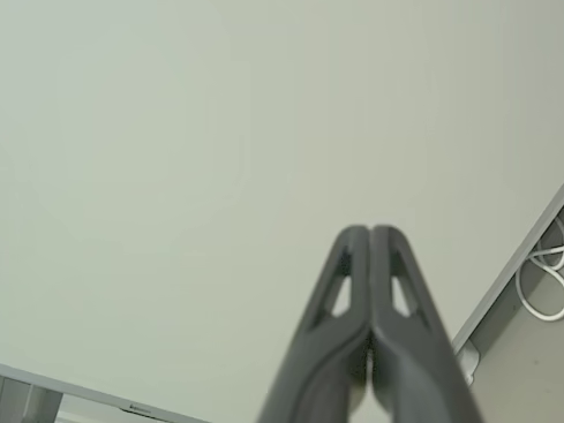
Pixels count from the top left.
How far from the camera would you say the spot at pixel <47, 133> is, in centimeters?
Depth: 75.5 cm.
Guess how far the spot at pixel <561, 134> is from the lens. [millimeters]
708 mm.
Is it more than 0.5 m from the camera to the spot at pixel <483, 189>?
yes
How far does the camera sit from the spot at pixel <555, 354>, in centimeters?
75.3 cm from the camera.
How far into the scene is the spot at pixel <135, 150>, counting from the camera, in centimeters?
75.8 cm or so.
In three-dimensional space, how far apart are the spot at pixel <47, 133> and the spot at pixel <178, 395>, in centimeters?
Around 47.4 cm, point to point.
